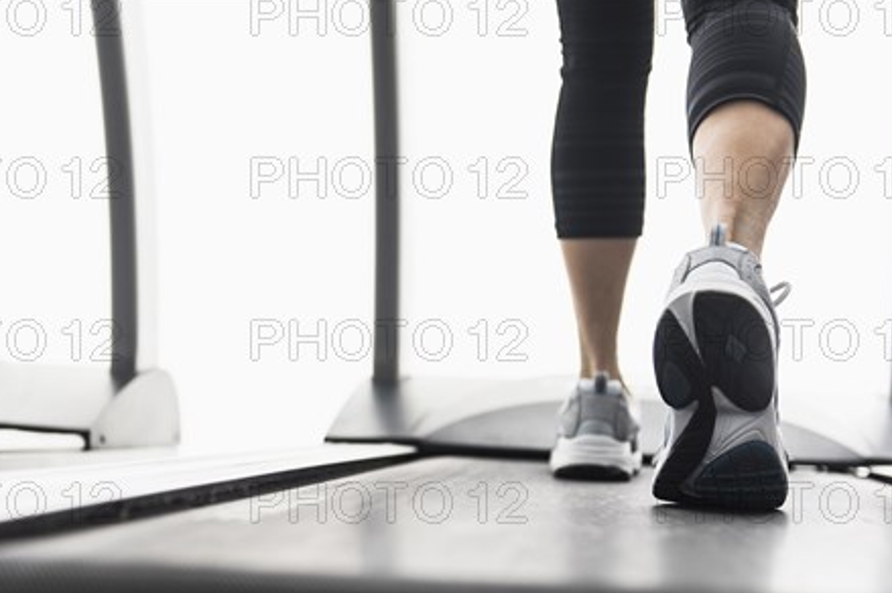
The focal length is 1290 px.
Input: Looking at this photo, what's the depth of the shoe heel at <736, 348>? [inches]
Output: About 32.9 in
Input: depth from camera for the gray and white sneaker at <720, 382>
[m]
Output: About 0.844 m
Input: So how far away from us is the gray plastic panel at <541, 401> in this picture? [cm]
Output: About 198.3 cm
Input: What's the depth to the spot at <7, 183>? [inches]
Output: About 81.4 in
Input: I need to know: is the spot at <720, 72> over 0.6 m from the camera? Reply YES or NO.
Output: YES
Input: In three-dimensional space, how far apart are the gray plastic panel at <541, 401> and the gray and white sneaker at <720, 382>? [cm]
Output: About 114.0 cm
